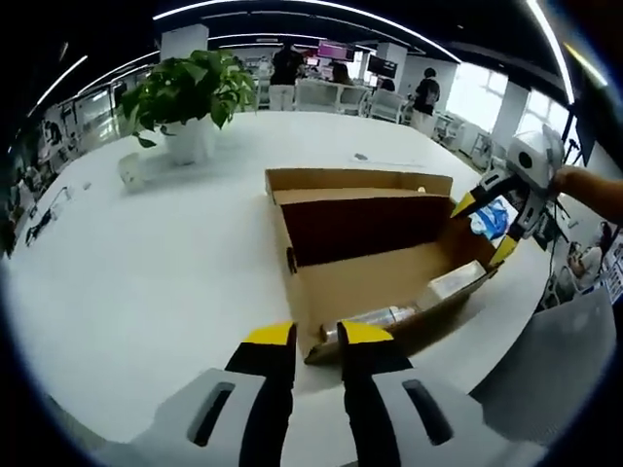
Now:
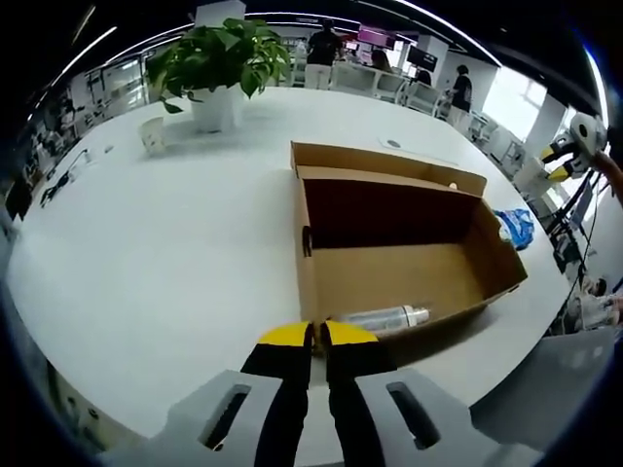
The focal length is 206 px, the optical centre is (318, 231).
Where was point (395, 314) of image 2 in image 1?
[383, 315]
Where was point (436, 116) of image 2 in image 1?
[400, 122]
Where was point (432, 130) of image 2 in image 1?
[398, 138]
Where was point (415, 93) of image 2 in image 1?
[378, 101]
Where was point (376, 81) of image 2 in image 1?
[339, 95]
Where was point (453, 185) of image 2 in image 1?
[421, 189]
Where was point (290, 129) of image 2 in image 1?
[262, 155]
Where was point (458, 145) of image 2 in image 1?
[424, 148]
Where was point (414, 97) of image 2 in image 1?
[377, 105]
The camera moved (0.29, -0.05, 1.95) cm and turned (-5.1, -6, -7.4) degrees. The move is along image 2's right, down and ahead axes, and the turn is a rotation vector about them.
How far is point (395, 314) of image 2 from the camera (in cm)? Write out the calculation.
In image 1: (383, 315)
Lens distortion: too large to triangulate
Depth by eye ≈ 18.4 cm
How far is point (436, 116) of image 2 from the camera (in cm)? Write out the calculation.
In image 1: (400, 122)
Lens distortion: too large to triangulate
Depth by eye ≈ 285.5 cm
